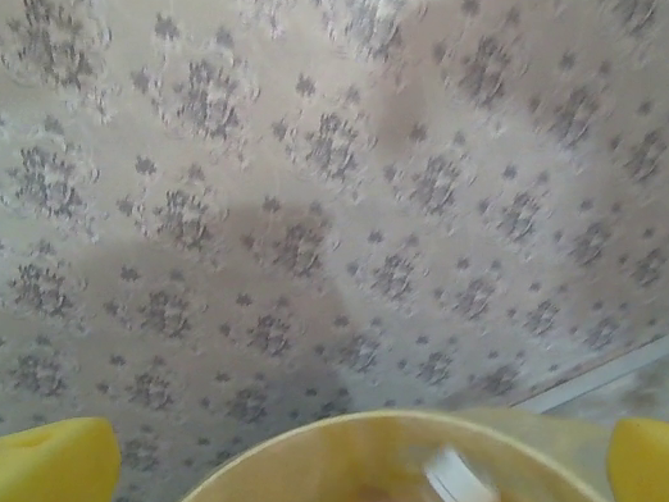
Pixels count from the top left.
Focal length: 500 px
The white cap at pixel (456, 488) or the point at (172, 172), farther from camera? The point at (172, 172).
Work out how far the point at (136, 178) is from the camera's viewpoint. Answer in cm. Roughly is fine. 33 cm.
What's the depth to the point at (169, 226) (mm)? 357 mm.
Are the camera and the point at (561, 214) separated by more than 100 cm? No.
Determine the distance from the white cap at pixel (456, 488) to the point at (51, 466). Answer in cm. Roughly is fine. 21 cm.
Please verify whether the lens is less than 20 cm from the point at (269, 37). No.
